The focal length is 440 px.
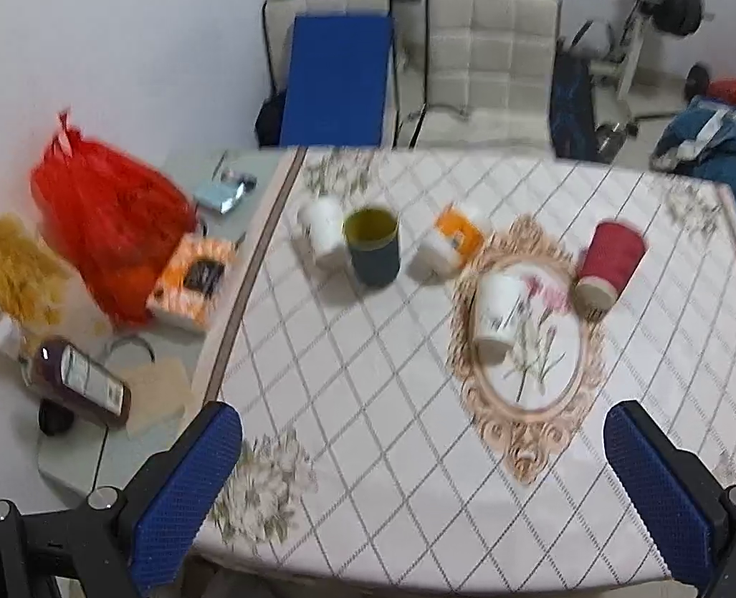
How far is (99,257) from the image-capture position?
1.893 feet

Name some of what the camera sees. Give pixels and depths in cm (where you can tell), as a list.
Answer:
- red cup (609, 263): 53.3 cm
- snack bag (14, 268)
- dark blue cup (373, 247): 54.9 cm
- tissue box (197, 283): 61.3 cm
- red bag (107, 225): 57.1 cm
- bottle (79, 383): 46.8 cm

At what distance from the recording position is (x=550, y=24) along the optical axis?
101.5 cm

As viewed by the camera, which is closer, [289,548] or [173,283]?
[289,548]

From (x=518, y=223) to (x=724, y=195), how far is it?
0.48 meters

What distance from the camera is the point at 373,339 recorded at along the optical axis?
59.4 cm

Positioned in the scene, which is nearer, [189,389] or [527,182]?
[189,389]

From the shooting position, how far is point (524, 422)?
50.7 cm

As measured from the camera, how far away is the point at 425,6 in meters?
1.06

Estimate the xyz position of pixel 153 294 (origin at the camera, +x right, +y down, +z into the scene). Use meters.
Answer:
(-0.328, -0.003, 0.613)

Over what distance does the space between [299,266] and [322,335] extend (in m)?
0.13

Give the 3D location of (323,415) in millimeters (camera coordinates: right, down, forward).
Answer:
(-58, 147, 546)

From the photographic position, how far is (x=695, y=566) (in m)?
0.06

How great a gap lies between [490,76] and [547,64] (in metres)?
0.18

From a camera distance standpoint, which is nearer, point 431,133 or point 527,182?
point 527,182

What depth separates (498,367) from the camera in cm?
55.0

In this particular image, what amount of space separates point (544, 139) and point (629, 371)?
932 millimetres

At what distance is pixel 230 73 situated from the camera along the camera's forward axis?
1.06 meters
